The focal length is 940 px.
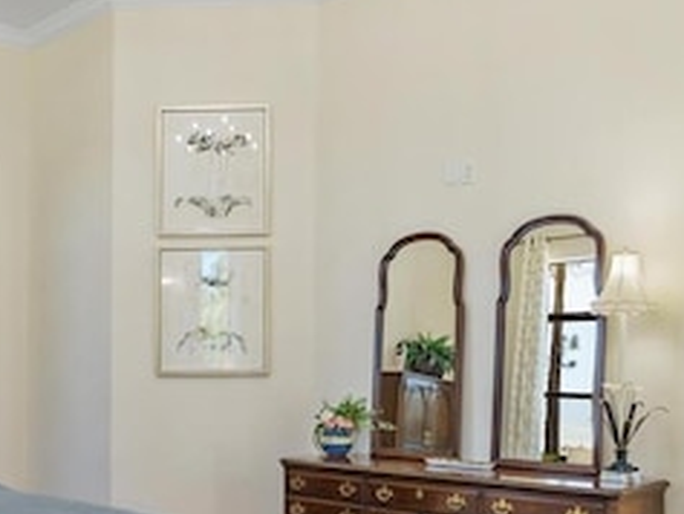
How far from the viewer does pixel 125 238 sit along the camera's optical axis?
514 cm

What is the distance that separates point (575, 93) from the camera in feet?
14.4

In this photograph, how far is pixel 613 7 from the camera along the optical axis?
14.2 feet

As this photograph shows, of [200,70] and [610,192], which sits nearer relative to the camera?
[610,192]

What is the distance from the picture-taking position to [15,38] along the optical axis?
5.81m

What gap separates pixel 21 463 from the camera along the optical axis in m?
5.47

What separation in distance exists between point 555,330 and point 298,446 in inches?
61.6

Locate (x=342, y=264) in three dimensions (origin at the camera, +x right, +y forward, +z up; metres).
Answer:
(-0.01, 5.07, -0.05)

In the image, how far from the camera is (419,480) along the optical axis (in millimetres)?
4052

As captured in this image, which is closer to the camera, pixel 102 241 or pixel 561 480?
pixel 561 480

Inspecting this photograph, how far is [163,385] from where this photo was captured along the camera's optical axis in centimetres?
505

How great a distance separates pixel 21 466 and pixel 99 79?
2.33m

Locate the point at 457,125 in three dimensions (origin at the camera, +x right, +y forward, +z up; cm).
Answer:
(53, 476, 60)

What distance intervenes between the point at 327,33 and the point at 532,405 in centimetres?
234

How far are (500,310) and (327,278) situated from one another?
1061 millimetres

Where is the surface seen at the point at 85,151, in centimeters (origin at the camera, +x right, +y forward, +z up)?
(-148, 539, 59)

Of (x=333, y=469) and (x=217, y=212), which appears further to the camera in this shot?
(x=217, y=212)

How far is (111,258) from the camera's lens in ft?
16.8

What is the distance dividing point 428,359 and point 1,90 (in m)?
3.12

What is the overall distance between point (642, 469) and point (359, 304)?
1636 mm

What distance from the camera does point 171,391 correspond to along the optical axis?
5.04 m
